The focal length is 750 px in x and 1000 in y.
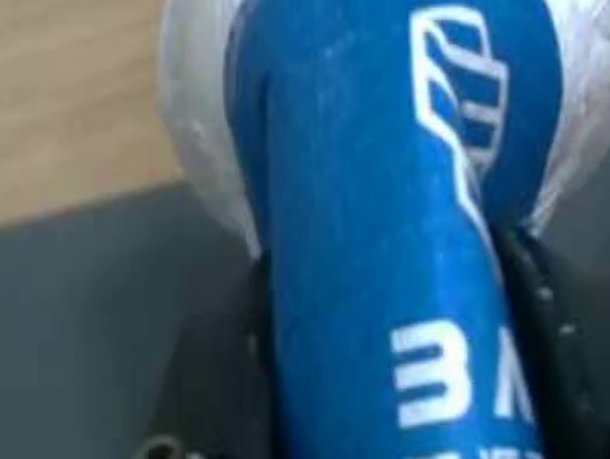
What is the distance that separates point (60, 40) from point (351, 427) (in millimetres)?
178

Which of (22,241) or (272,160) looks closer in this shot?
(272,160)

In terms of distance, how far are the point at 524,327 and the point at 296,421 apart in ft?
0.114

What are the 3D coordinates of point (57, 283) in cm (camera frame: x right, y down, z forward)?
(-6.2, 1.0, 18.7)

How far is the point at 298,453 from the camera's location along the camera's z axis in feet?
0.328

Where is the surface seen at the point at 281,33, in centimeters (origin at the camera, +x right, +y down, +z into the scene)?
(-0.4, -2.5, 12.6)

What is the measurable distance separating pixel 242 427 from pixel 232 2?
0.210 ft

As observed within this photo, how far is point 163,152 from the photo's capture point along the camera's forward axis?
0.209 m

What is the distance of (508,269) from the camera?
0.114m

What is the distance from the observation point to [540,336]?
10.4cm

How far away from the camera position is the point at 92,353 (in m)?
0.176

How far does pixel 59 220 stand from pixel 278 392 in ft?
0.368

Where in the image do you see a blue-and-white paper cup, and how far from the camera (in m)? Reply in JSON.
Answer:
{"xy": [417, 290], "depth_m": 0.100}

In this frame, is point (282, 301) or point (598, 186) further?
point (598, 186)

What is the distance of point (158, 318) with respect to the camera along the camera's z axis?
18.0cm

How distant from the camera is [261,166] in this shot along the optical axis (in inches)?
5.12

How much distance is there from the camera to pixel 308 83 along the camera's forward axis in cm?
11.8

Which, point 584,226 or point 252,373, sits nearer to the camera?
point 252,373
